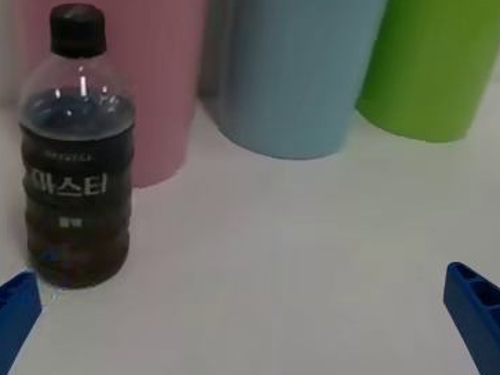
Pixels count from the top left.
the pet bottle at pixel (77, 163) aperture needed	7 centimeters.
